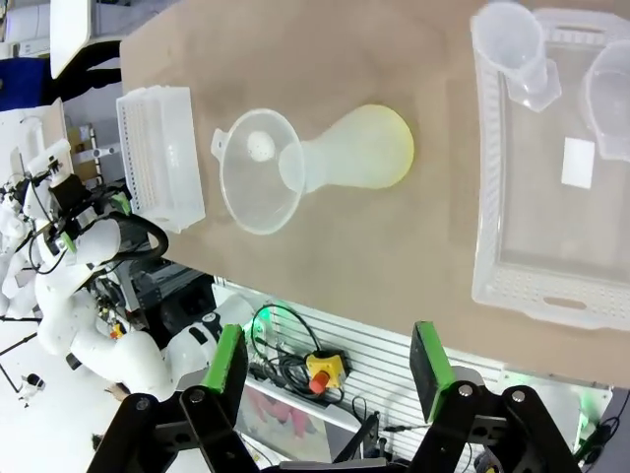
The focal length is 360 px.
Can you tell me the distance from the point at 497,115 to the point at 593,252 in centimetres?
19.2

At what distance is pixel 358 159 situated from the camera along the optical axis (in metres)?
0.336

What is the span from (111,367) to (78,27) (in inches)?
42.02

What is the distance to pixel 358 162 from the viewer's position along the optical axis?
338 mm

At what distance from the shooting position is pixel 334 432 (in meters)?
0.863

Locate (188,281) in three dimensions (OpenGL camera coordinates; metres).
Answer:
(-0.809, -0.244, -2.136)

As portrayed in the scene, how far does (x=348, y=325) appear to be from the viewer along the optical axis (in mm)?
773

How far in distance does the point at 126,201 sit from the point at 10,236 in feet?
5.108

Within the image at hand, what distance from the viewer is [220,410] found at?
0.089 meters

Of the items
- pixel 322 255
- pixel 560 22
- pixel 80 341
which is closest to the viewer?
pixel 560 22

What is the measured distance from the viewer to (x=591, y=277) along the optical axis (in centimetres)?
32.8

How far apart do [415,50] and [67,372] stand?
13.416ft

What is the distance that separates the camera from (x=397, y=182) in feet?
1.456

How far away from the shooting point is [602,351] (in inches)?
13.17

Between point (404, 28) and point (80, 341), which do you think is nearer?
point (404, 28)

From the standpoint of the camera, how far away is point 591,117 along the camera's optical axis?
27.7 centimetres

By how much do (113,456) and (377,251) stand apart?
454 millimetres

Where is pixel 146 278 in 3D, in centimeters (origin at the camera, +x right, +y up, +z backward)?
(-101.7, -21.3, -194.8)

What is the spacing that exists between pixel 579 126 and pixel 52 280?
0.993m

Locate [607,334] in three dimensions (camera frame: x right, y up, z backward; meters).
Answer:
(0.363, -0.115, -0.327)

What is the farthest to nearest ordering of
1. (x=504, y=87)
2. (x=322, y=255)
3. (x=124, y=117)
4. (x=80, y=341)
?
(x=80, y=341) → (x=124, y=117) → (x=322, y=255) → (x=504, y=87)

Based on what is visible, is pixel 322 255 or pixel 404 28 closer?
pixel 404 28

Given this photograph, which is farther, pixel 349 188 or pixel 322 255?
pixel 322 255
